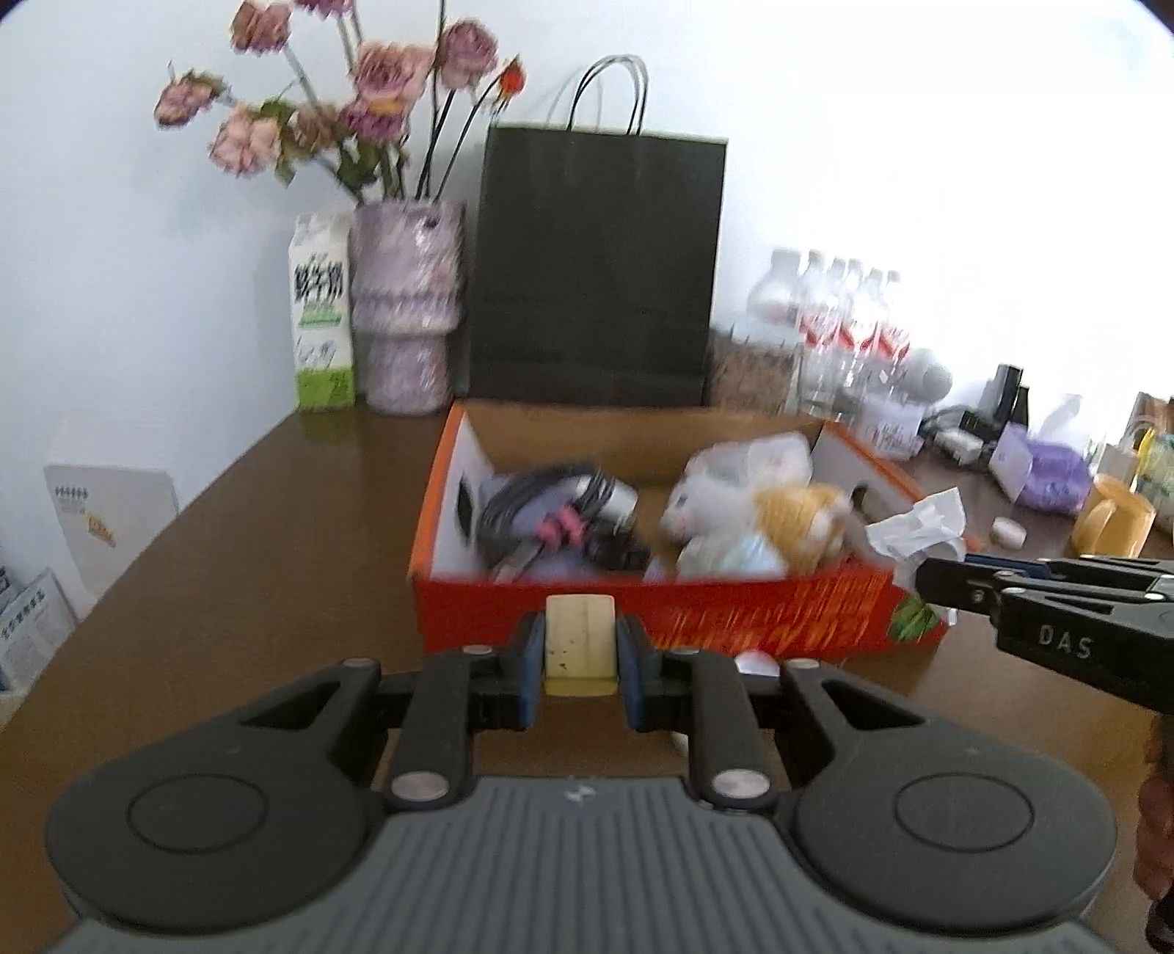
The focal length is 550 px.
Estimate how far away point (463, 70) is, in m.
0.38
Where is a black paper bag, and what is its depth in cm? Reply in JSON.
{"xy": [596, 230], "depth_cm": 52.2}
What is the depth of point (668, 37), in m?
0.49
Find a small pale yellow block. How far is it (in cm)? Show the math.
Location: (580, 624)
Endpoints: (581, 594), (581, 696)
Span in pixels = 696 − 594 = 102 px
Real span ≈ 2.5 cm
Depth = focal length × real span / span in pixels = 550 × 2.5 / 102 = 13.5 cm
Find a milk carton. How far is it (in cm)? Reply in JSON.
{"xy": [320, 263], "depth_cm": 53.3}
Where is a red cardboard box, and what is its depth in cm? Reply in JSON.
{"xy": [845, 610], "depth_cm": 26.6}
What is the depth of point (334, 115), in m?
0.45
